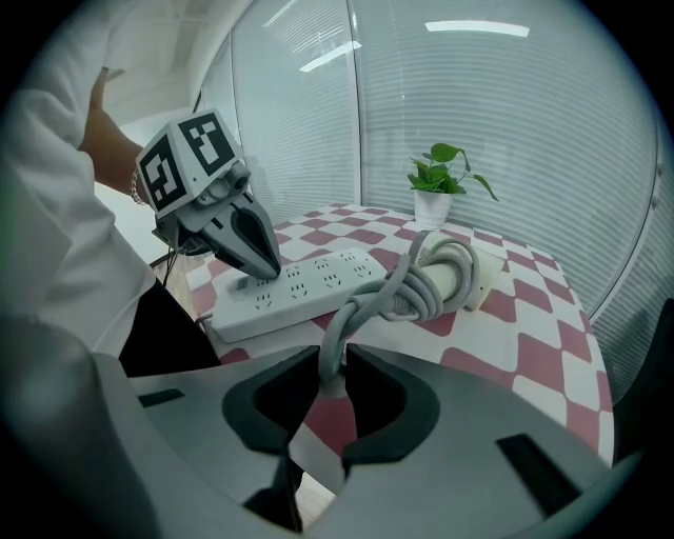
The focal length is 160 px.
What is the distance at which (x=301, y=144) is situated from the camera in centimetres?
68.1

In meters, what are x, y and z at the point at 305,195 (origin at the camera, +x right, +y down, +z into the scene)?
(-0.181, -0.407, 0.855)

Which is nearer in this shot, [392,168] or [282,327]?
[282,327]

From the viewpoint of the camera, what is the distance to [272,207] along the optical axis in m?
1.14

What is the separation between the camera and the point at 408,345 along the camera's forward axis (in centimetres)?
14.8

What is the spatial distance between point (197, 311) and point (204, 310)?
0.050ft

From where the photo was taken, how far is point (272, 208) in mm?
1154

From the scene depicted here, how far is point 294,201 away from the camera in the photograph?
3.098 ft

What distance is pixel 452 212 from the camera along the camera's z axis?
0.44 metres

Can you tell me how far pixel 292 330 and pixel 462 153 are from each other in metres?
0.52

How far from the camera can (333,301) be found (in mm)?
182

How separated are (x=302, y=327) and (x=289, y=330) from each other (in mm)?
16

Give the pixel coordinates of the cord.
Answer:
(379, 299)

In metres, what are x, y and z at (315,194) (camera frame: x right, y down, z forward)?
(-0.119, -0.388, 0.806)

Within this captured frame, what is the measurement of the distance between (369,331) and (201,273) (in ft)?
1.16

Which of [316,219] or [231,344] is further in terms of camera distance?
[316,219]

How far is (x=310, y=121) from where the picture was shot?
1.905 feet

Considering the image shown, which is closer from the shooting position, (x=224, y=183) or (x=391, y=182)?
(x=224, y=183)
